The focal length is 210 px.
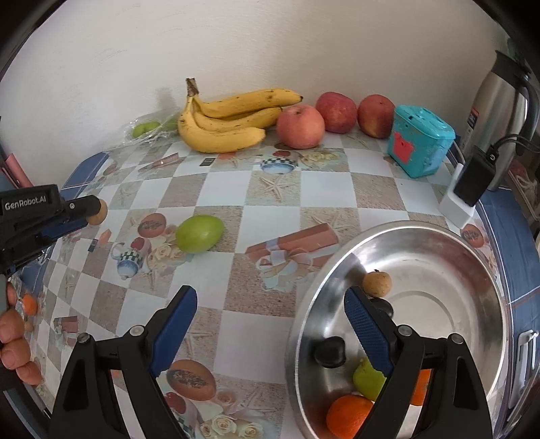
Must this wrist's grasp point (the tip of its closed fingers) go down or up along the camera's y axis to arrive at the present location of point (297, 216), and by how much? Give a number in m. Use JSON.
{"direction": "up", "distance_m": 0.054}

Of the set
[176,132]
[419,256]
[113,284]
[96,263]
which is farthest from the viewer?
[176,132]

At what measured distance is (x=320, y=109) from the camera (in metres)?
0.29

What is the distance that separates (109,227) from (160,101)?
12.50 inches

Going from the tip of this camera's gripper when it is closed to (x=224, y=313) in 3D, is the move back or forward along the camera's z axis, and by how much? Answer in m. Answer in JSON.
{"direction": "forward", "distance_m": 0.051}

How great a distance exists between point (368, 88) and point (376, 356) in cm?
43.4

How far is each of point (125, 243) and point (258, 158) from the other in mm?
231

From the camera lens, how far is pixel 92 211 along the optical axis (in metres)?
0.14

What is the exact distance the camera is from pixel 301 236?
21.4 cm

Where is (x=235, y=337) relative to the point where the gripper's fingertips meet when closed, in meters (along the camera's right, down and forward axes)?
(-0.031, 0.057, 0.038)

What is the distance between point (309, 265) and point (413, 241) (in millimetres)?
110

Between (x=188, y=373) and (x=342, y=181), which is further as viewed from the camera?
(x=342, y=181)

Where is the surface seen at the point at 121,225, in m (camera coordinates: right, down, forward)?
(-0.231, -0.011, 0.265)

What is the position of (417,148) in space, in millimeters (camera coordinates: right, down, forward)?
(194, -109, 203)

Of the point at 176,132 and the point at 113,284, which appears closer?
the point at 113,284

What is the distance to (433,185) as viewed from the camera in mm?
230

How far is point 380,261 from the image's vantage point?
0.18 meters

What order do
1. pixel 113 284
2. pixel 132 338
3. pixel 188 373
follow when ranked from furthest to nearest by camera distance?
pixel 113 284, pixel 188 373, pixel 132 338

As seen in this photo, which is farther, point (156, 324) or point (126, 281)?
point (126, 281)

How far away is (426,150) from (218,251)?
0.29 m

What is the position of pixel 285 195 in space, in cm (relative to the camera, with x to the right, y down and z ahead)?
(2.0, -4.4, 24.6)

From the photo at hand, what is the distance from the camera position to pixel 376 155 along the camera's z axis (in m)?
0.27

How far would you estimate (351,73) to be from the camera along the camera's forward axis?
0.28m

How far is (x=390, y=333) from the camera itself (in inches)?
2.65

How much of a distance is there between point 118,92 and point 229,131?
38.9 centimetres

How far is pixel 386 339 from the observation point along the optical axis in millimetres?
65

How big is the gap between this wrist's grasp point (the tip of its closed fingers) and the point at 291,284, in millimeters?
63
